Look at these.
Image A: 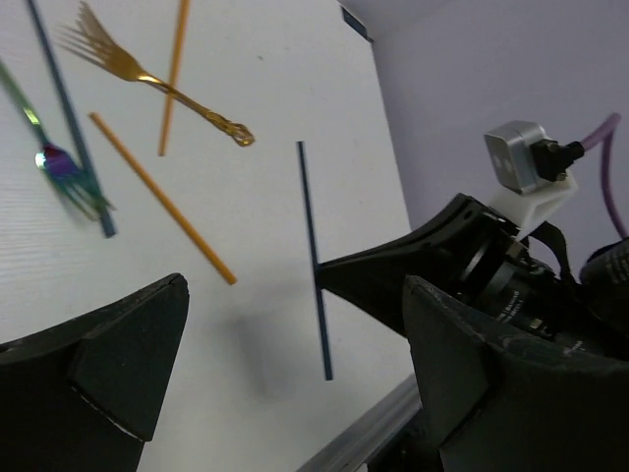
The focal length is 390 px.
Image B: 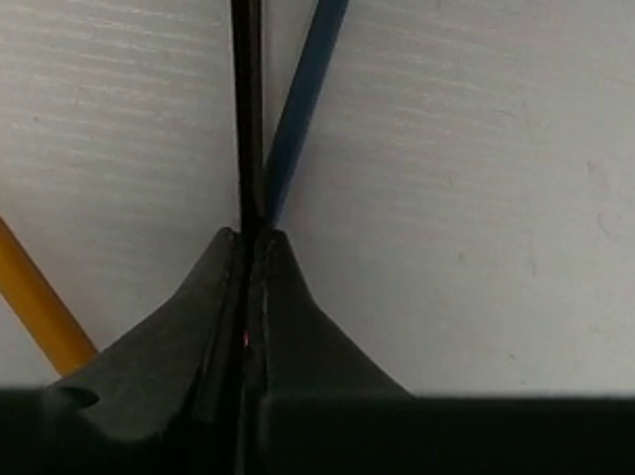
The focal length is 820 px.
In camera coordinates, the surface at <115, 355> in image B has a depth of 90 mm.
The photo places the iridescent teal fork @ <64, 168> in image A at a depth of 270 mm.
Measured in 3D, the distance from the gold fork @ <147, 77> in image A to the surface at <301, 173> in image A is 222 mm.
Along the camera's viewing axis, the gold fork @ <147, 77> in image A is 345 mm out.
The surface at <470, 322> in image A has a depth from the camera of 94 mm.
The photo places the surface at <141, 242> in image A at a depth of 310 mm.
